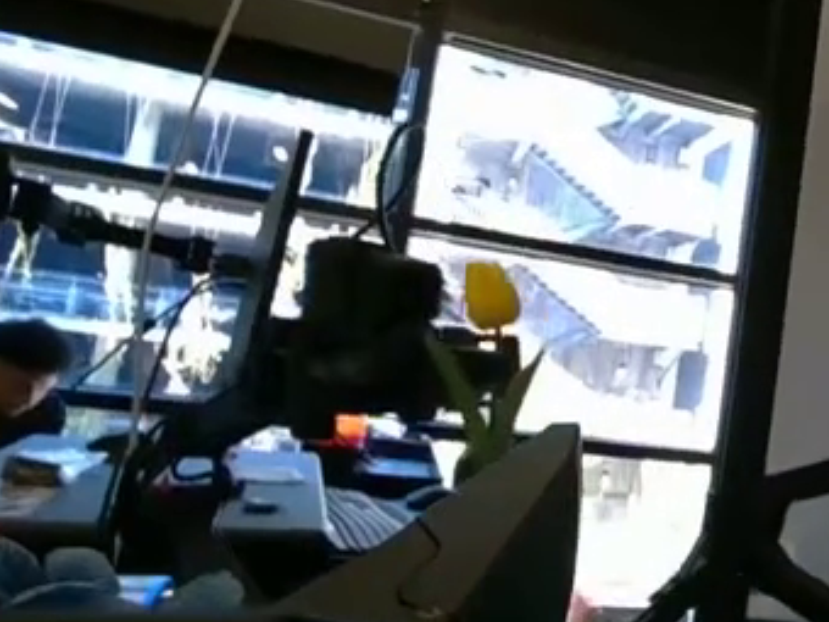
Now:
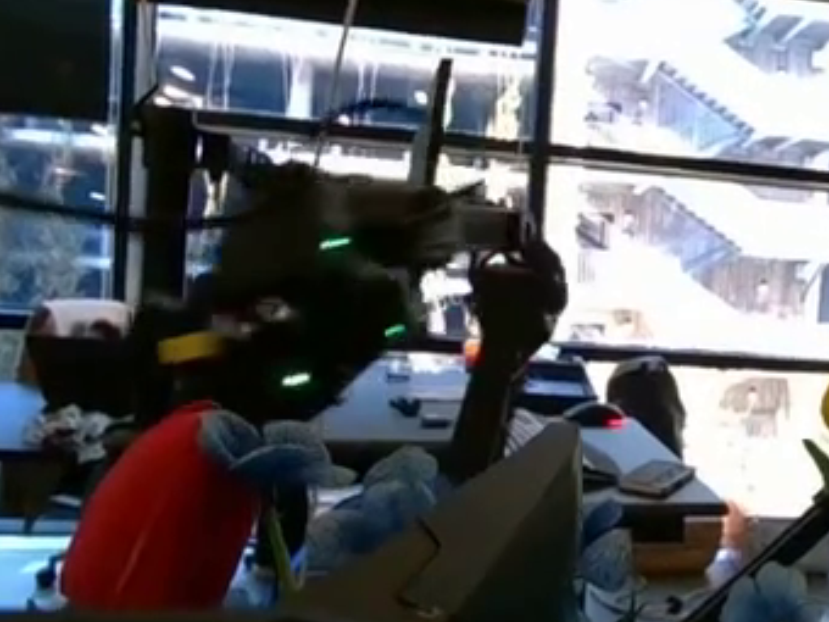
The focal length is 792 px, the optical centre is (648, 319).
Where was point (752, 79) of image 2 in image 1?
[621, 168]
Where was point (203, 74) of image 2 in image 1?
[29, 105]
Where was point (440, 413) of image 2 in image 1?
[265, 496]
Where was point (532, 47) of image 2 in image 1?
[403, 116]
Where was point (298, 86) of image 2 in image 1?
[142, 130]
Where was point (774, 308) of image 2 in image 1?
[630, 392]
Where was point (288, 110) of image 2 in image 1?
[127, 154]
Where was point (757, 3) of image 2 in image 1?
[629, 98]
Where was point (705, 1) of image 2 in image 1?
[581, 90]
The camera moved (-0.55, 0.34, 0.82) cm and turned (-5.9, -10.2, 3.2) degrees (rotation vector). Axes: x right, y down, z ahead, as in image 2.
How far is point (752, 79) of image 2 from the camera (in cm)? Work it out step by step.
Match in image 1: (621, 168)
Lens distortion: small
Corrected for the turn = (621, 168) rotated by (5.9, 10.2, -3.2) degrees = (753, 77)
Shift in y = 77 - 79 = -2 px, too small to triangulate
Depth by eye ~ 344.2 cm
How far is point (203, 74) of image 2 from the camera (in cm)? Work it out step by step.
Match in image 1: (29, 105)
Lens distortion: too large to triangulate
Depth by eye ~ 321.2 cm
